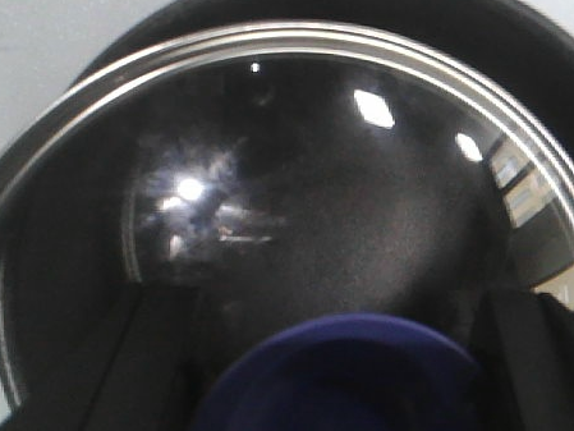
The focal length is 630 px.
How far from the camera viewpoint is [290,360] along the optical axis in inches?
4.02

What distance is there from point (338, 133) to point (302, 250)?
0.040 metres

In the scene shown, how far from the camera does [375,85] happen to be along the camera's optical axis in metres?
0.184

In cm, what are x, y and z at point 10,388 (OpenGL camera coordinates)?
(-6.5, -4.0, -15.6)

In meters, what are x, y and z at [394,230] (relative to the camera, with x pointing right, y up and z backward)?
(0.037, -0.005, -0.213)

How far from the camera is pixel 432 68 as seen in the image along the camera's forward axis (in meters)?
0.146

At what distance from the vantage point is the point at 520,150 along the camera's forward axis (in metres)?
0.156

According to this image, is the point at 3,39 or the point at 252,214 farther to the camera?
the point at 3,39

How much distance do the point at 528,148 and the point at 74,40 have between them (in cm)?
16.1

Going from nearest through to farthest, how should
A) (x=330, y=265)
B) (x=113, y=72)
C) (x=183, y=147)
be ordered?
1. (x=113, y=72)
2. (x=183, y=147)
3. (x=330, y=265)

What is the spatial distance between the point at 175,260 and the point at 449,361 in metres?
0.111

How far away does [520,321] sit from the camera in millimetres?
100

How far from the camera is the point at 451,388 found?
0.101 meters

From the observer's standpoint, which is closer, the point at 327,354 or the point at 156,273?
the point at 327,354

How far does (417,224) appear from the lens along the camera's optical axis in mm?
212

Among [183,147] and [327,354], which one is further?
[183,147]

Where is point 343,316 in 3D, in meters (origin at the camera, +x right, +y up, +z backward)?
(0.009, -0.016, -0.101)

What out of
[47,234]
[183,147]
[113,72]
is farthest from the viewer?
[183,147]

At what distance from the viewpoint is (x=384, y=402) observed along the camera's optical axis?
105 millimetres

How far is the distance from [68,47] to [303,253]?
11.1 centimetres

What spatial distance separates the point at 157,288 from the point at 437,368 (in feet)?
0.156

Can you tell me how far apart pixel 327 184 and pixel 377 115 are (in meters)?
0.028

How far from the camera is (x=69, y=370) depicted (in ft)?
0.290
